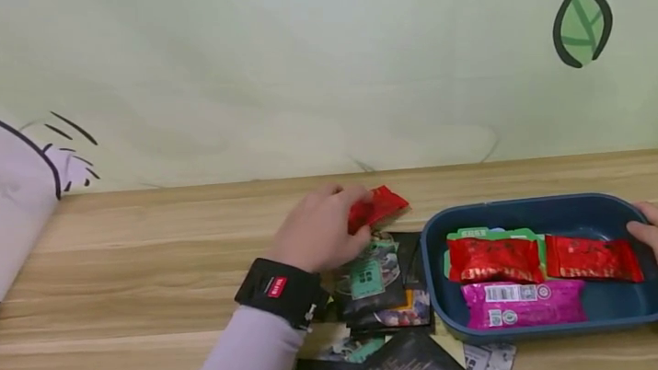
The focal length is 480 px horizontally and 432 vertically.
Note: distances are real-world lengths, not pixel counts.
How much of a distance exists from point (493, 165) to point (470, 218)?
0.512 feet

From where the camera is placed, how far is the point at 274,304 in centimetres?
46.0

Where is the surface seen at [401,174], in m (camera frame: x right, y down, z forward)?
(0.105, -0.016, 0.674)

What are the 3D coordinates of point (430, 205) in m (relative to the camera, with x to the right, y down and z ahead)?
(0.131, 0.030, 0.610)

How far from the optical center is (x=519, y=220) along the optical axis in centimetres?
53.8

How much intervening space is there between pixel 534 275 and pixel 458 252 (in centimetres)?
8.0

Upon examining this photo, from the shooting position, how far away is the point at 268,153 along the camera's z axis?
0.65 m

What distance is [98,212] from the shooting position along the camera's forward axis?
0.73 m

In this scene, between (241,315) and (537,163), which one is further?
(537,163)

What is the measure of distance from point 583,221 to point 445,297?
0.19m

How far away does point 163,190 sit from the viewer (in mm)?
728

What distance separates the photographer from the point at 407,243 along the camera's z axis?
0.58m

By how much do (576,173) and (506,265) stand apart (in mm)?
232

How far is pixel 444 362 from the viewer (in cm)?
46.2

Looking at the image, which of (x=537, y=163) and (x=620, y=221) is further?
(x=537, y=163)

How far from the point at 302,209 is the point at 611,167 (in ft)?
1.39

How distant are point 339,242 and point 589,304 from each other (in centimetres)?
27.6

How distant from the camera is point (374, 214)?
0.61 metres

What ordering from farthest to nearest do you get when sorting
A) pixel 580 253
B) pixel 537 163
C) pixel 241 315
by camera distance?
pixel 537 163 > pixel 580 253 > pixel 241 315

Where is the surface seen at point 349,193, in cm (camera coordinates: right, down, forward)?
(2.5, 1.1, 55.7)

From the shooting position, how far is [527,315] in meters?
0.45

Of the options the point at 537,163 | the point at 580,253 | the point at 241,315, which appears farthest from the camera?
the point at 537,163
